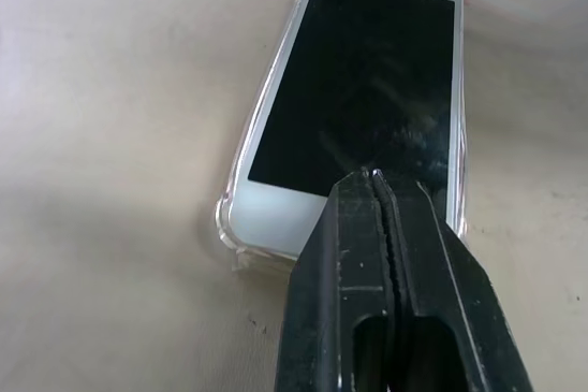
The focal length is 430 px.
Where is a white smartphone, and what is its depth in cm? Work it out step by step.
Position in the image: (362, 90)
Endpoints: (256, 107), (463, 110)
Size in the image = √((463 - 256)² + (110 - 107)²) = 207 px
Real size ≈ 5.9 cm
Depth = focal length · real size / size in the image = 430 · 5.9 / 207 = 12.3 cm
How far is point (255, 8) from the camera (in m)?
0.150
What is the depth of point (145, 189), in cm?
10.6
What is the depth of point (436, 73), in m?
0.129
